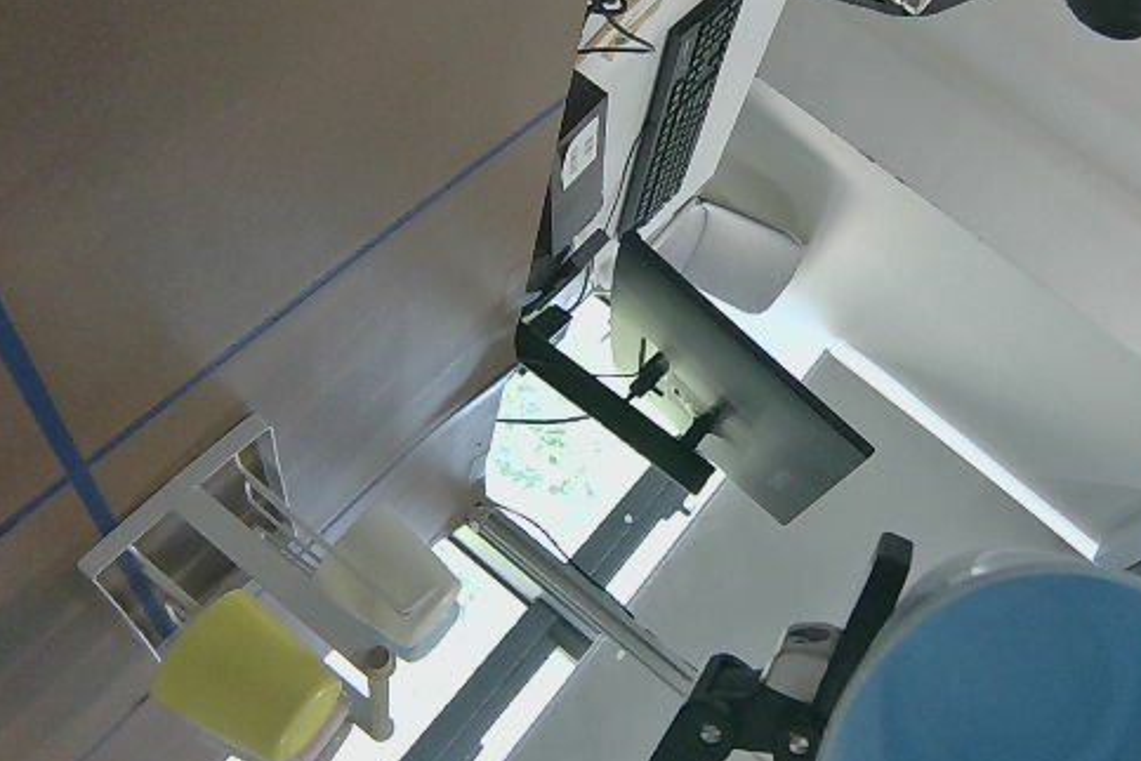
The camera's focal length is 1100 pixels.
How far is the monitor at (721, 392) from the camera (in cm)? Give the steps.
Physical span ≈ 31.5 cm
Edges: (611, 294), (829, 489)
Span in the image = √((829 − 611)² + (489 − 294)²) = 292 px
Depth = focal length × physical span ÷ span in the image = 1100 × 31.5 ÷ 292 = 118.7 cm
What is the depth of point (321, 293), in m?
0.673
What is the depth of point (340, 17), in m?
0.508
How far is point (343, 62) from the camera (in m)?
0.534
